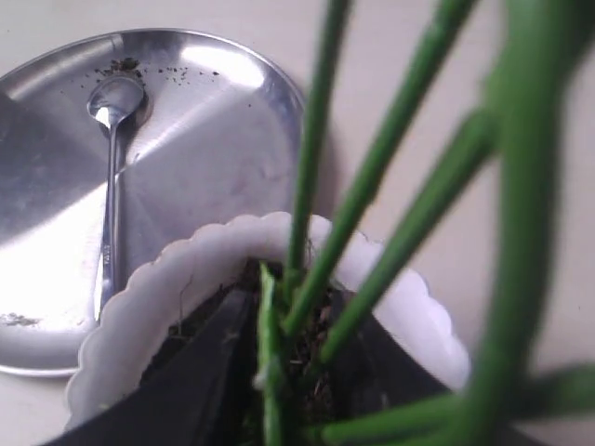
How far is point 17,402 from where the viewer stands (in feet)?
0.697

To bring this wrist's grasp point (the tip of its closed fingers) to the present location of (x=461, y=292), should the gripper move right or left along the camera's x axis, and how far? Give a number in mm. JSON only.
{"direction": "right", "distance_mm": 78}

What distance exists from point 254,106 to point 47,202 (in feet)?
0.424

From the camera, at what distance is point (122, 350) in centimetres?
14.3

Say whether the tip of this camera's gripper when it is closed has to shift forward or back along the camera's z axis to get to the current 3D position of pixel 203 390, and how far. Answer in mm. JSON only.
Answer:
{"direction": "back", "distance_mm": 48}

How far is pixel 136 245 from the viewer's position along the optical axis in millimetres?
243

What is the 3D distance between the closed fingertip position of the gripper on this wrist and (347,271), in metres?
0.039

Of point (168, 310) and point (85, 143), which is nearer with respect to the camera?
point (168, 310)

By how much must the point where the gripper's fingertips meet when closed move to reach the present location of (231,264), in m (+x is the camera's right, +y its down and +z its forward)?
(-0.022, -0.011, 0.038)

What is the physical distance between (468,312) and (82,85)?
10.28 inches

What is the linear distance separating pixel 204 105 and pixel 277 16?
92 millimetres

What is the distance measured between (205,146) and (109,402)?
0.160 metres

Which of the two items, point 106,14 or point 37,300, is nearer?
point 37,300

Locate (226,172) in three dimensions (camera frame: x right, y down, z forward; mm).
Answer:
(-40, -18, 259)

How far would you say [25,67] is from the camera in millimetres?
292

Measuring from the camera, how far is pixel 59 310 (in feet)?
0.740

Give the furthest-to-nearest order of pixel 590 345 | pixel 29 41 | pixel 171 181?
pixel 29 41 > pixel 171 181 > pixel 590 345

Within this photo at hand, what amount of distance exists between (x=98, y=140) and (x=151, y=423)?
9.55 inches

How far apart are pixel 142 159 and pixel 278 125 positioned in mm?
81

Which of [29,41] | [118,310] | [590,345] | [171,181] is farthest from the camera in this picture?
[29,41]

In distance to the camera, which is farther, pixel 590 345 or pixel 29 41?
pixel 29 41

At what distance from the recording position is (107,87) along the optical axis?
0.930ft

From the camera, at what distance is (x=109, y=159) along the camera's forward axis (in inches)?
10.33

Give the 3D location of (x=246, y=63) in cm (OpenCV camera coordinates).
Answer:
(-3.1, -8.7, 28.4)

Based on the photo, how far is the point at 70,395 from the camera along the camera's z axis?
0.135 metres

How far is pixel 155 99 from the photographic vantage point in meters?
0.285

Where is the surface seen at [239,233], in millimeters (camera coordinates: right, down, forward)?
(-19, 10, 156)
